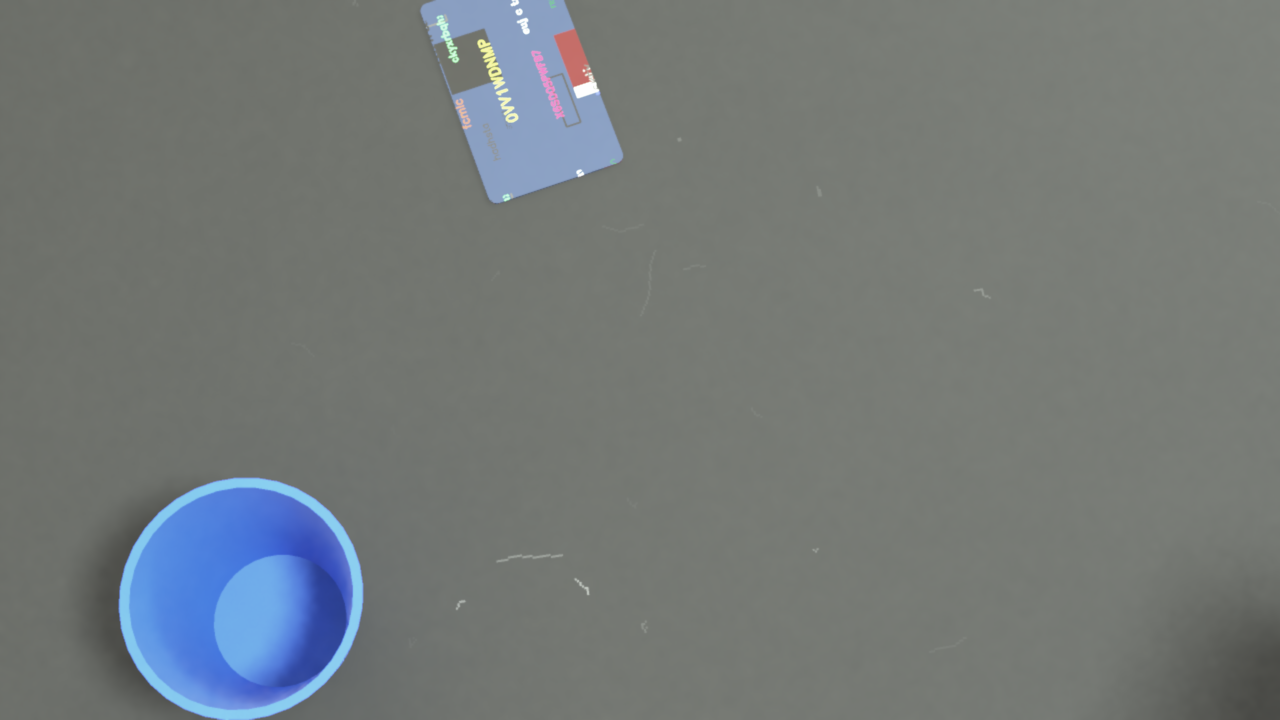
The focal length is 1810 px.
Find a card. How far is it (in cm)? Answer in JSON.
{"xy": [521, 92], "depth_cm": 69.4}
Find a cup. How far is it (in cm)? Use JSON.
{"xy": [241, 599], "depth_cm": 64.2}
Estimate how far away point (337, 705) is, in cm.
63.8
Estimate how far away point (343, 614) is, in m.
0.64
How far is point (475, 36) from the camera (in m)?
0.70
